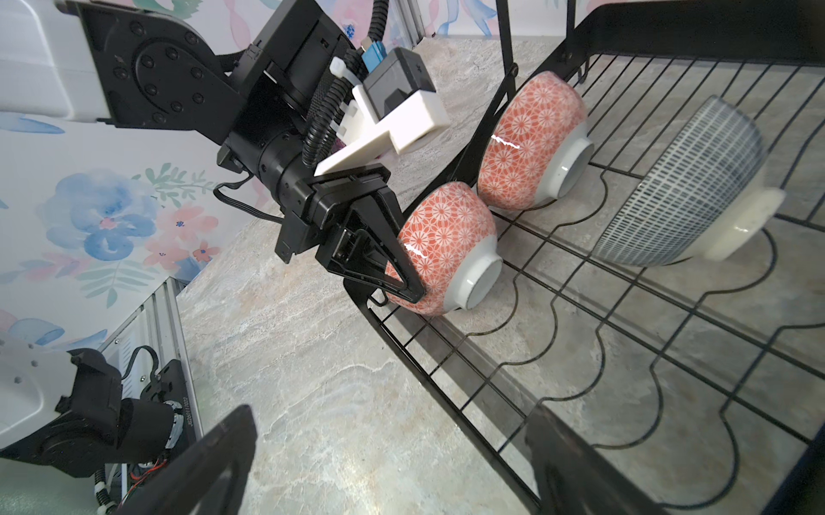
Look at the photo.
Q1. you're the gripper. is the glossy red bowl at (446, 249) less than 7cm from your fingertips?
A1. no

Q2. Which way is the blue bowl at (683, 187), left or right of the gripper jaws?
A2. Right for the blue bowl at (683, 187).

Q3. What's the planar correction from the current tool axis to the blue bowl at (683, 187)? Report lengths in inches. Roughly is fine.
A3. Move 7in to the right and 2in up.

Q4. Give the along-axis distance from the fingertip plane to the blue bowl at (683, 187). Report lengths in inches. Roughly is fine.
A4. Something like 4in.

